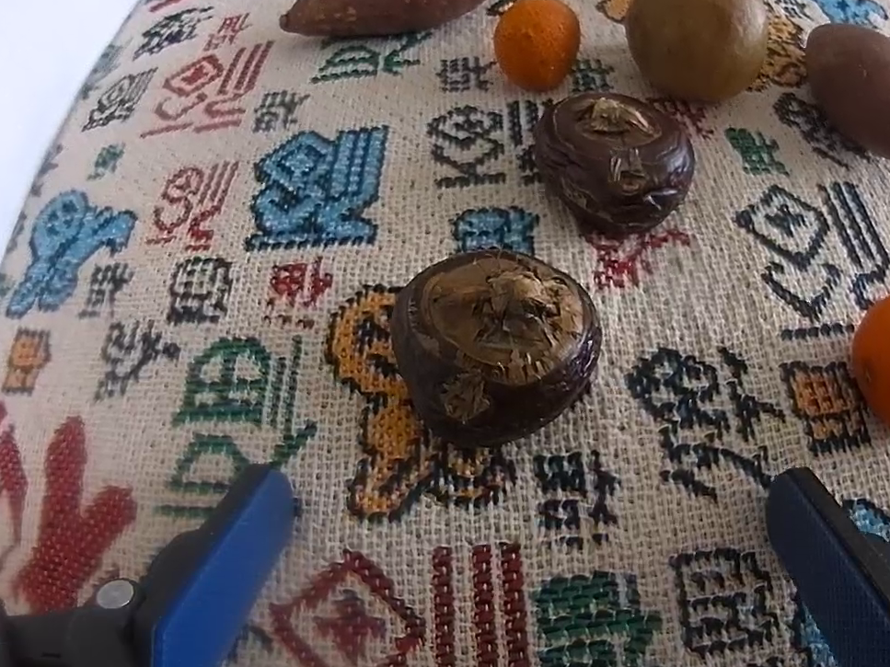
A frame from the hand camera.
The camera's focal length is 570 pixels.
Coming at the dark brown round fruit near (495,336) from the side opposite the green fruit near (695,20): is that the right or left in the camera image? left
In which direction, leftward or rightward from the camera, would a sideways sweep of the green fruit near (695,20) bring it into contact with the dark brown round fruit near (495,336)? leftward
